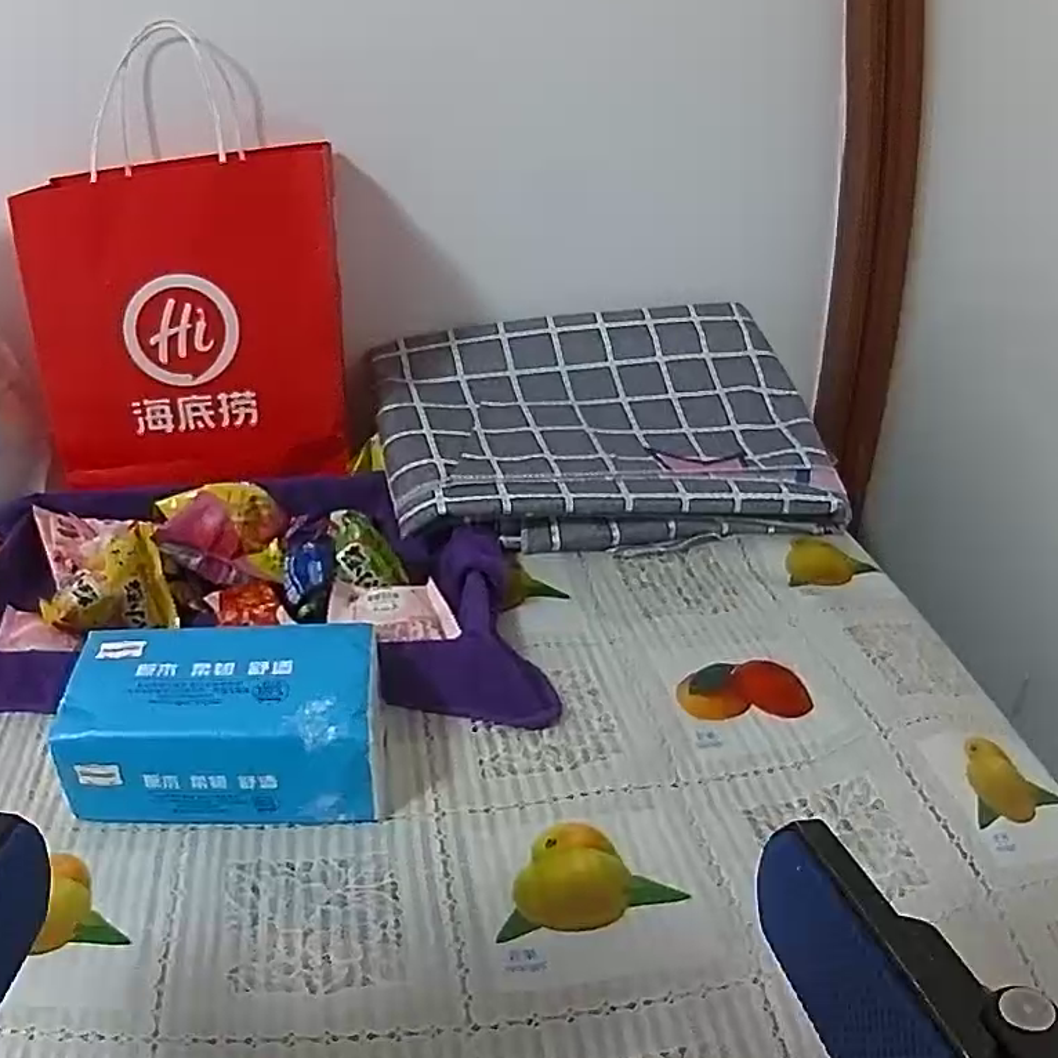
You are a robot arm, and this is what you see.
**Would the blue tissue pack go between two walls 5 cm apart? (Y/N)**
N

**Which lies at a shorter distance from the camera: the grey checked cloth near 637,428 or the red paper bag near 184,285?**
The red paper bag

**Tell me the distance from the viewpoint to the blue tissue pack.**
About 37.2 cm

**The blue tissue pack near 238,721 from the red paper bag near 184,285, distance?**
About 33.3 cm

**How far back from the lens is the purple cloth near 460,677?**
About 45.2 cm

